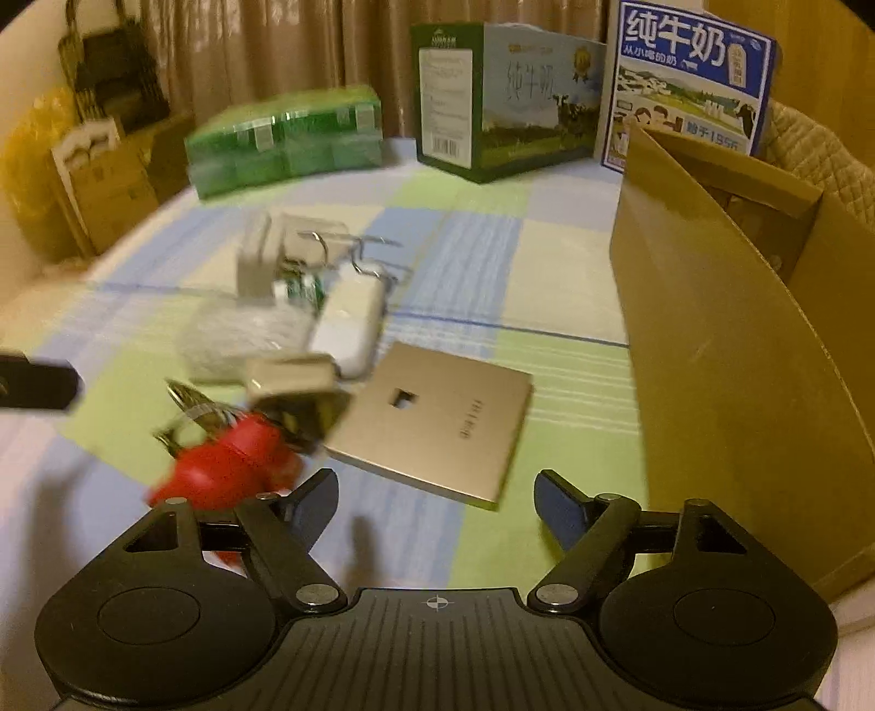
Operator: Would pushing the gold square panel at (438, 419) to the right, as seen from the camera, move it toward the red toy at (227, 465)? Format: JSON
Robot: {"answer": "no"}
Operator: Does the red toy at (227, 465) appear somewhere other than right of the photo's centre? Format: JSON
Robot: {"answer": "yes"}
